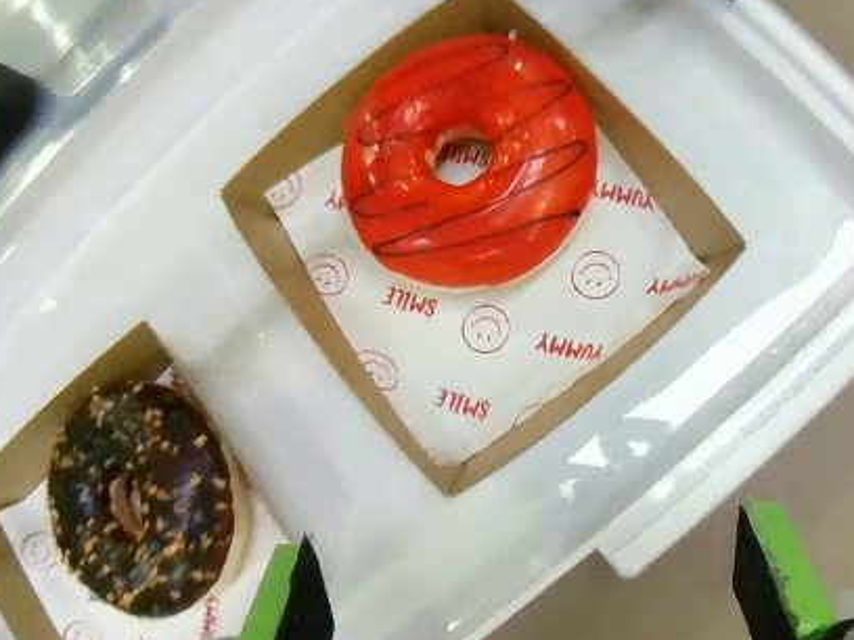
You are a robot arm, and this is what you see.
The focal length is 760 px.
If a cursor moved straight across the picture from left to right, would it pass the red donut seen at <492, 88> before the chocolate donut seen at <143, 484>?
No.
A vertical partition drawn in the image halfway between the red donut seen at <492, 88> and the chocolate donut seen at <143, 484> splits the picture in two. Which part holds the chocolate donut seen at <143, 484>: left or right?
Left.
